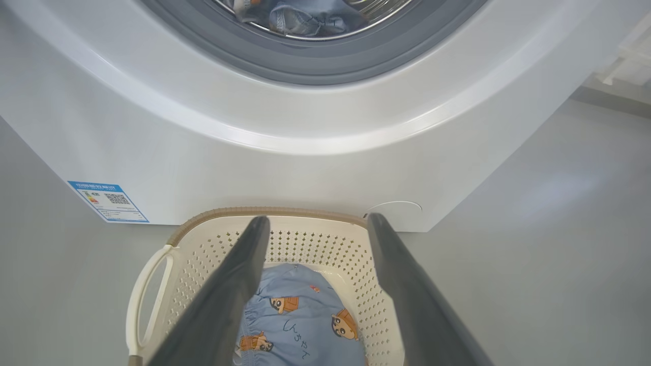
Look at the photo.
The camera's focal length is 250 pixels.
The photo places the clothes at [300, 315] at a depth of 14.2 inches.
The point at [343, 114] appears at a camera distance of 11.1 inches.
Between the point at [274, 95] and the point at [370, 173], the more distant from the lens is the point at [370, 173].
The point at [149, 203] sits 14.0 inches from the camera.
Between the point at [595, 19] and the point at [552, 86], the one closer to the camera is the point at [595, 19].
